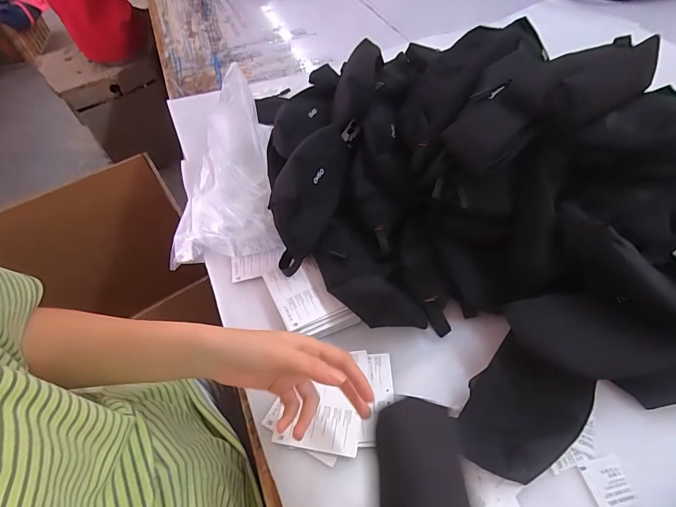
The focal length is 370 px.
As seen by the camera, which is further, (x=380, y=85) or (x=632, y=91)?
(x=380, y=85)

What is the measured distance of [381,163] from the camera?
500 mm

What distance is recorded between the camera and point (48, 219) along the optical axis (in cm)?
109.2

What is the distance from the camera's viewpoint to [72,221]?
1101 mm

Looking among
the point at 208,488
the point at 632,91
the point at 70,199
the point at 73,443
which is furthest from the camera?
the point at 70,199

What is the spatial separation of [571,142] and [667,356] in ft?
0.775

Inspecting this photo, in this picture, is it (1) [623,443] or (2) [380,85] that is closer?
(1) [623,443]

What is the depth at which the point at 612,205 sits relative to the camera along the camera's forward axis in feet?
1.318

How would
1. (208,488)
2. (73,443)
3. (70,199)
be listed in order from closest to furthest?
(73,443), (208,488), (70,199)

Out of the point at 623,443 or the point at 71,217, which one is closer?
the point at 623,443

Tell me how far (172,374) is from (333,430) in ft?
0.570

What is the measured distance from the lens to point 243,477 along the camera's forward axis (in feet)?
1.330

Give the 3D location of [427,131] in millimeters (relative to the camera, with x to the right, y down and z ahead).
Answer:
(117, -161, 490)

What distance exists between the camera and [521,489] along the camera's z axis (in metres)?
0.361

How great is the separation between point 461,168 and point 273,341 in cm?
27.9

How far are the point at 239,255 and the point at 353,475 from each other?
12.68 inches

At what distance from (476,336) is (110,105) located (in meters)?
1.749

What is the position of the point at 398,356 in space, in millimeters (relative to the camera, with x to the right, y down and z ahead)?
(75, 128, 463)

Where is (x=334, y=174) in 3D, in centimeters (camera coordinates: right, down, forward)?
(-0.5, -10.5, 49.6)

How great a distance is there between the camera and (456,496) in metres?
0.357

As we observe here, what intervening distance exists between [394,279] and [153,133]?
152.9 centimetres

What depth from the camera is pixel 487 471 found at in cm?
36.8

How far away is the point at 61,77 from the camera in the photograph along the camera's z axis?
1511 millimetres
